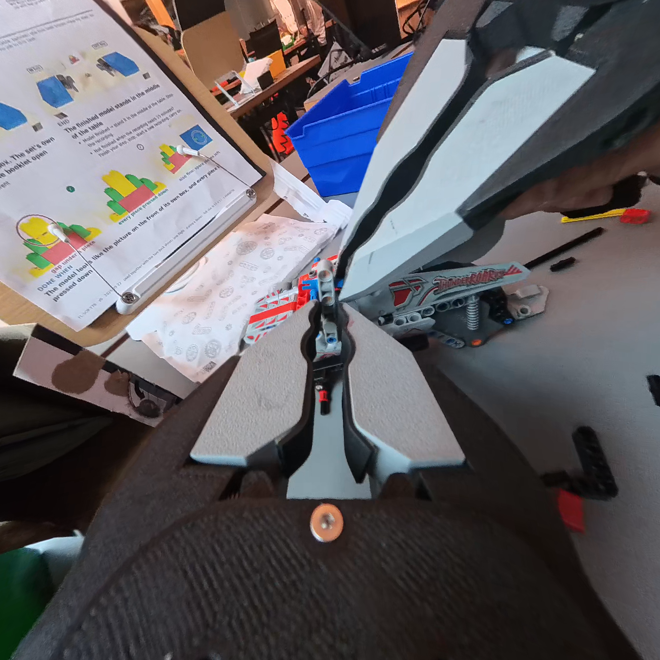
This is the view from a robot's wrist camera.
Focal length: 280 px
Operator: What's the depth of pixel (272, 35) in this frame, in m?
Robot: Roughly 3.344 m.
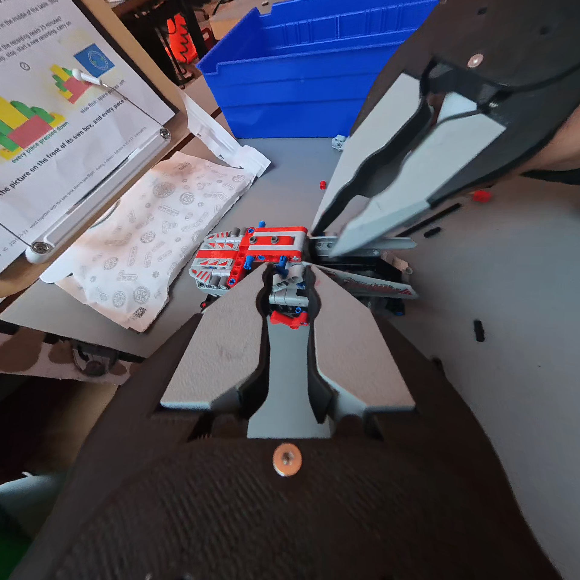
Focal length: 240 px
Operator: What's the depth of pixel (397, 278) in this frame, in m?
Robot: Roughly 0.176 m.
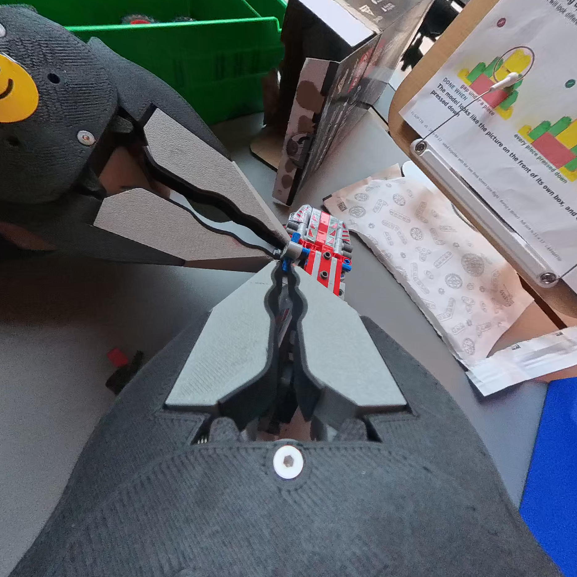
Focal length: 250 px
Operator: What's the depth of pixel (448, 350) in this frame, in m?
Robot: Roughly 0.278 m.
